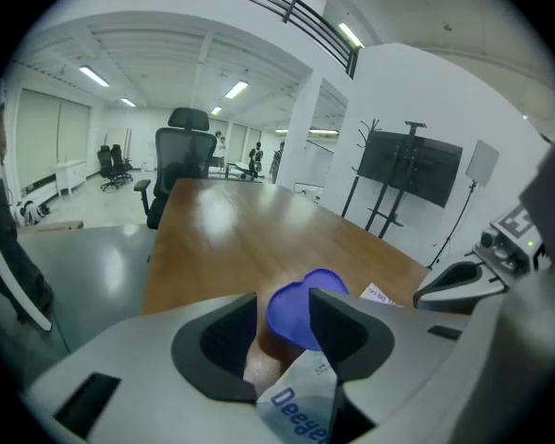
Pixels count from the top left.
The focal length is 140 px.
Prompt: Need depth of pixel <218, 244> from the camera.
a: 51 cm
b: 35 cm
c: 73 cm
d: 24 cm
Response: d

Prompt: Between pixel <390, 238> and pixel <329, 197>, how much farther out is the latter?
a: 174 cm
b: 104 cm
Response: b

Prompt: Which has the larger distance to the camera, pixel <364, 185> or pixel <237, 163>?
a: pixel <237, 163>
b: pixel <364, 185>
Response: a

